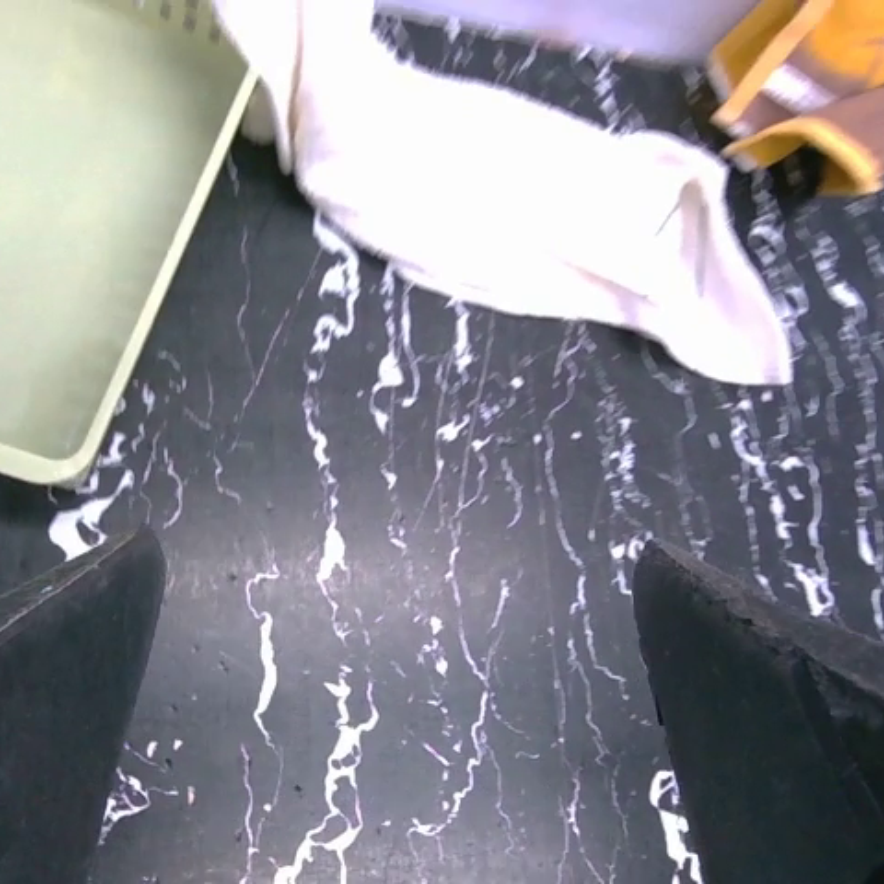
The distance separating the white towel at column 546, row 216 from the fingertips is 398 mm.
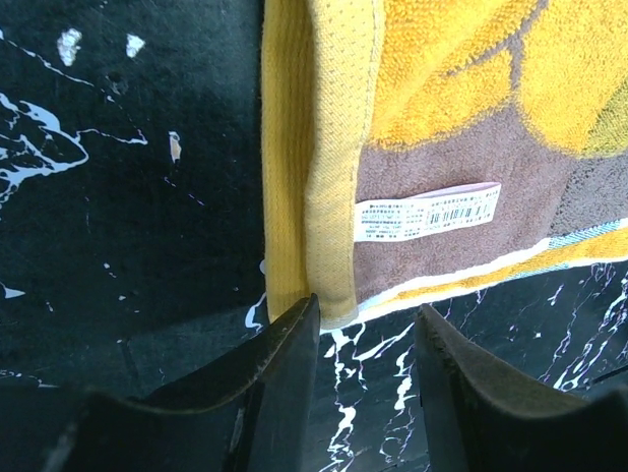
The distance separating the white label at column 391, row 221 from the fingertips is 30 mm.
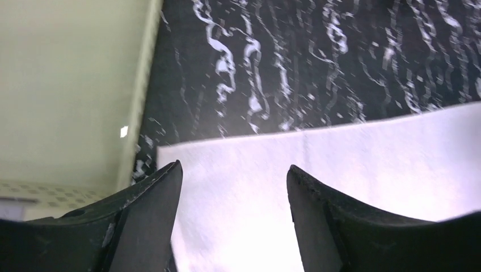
The distance separating the white towel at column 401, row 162 from the fingertips is 315 mm.
